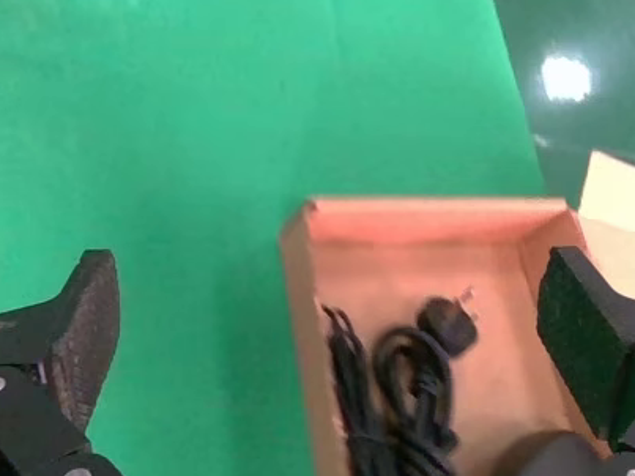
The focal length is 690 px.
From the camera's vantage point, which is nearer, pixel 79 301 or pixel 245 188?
pixel 79 301

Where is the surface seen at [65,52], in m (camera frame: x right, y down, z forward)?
(-0.138, -0.101, 0.369)

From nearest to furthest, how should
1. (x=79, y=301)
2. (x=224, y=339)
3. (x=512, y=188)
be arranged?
1. (x=79, y=301)
2. (x=224, y=339)
3. (x=512, y=188)

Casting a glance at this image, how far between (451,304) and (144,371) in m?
0.159

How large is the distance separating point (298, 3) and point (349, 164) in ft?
0.399

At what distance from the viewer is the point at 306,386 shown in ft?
1.089

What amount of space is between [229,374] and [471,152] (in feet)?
0.722

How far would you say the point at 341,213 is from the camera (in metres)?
0.334

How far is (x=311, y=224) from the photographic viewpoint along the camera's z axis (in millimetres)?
335

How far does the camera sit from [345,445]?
1.008 ft

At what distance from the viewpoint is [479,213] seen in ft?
1.215

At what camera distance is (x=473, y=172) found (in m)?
0.436

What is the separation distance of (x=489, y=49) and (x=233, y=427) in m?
0.328

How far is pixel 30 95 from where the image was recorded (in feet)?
1.147

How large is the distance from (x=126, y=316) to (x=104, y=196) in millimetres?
64

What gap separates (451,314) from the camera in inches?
14.11

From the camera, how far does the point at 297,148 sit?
39.6cm

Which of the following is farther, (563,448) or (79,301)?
(563,448)

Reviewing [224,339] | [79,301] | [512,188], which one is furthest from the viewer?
[512,188]

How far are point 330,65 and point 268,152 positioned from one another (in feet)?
0.272

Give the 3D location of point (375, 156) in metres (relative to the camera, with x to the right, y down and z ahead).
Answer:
(0.034, -0.049, 0.413)

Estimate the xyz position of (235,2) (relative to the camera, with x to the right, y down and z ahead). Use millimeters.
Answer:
(-52, -147, 428)
